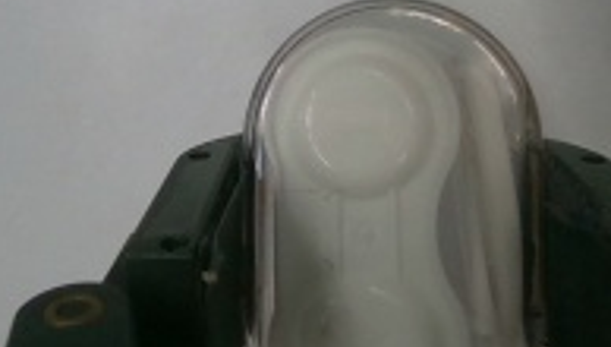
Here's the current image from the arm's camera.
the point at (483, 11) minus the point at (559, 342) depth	0.089 m
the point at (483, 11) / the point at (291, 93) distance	0.105 m
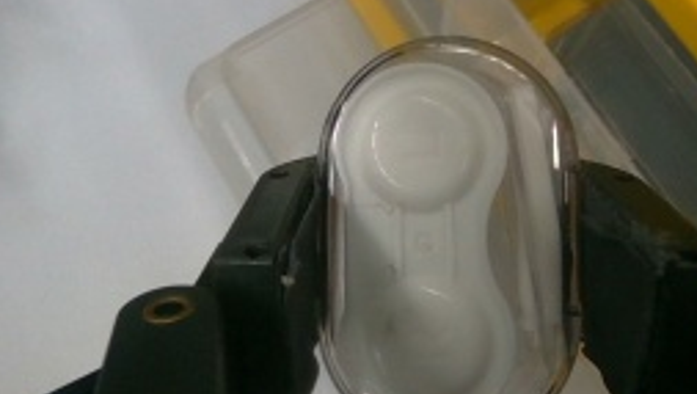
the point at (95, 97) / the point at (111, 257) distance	0.095 m
